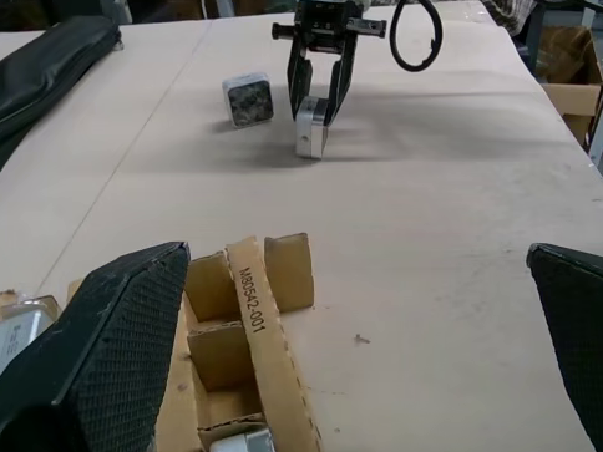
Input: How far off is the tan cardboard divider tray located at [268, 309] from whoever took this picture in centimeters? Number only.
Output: 22.6
